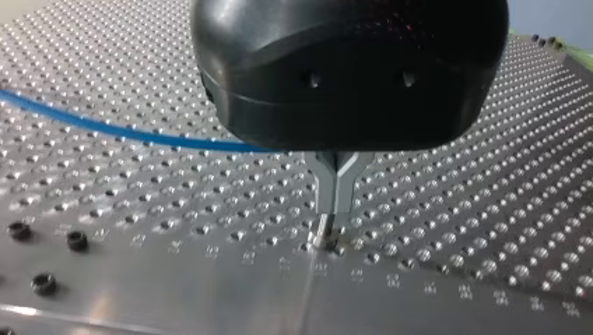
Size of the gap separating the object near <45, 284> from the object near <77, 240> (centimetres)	2
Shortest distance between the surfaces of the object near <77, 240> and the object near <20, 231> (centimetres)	2
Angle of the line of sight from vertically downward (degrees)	56
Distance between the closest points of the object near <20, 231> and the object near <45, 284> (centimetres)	3
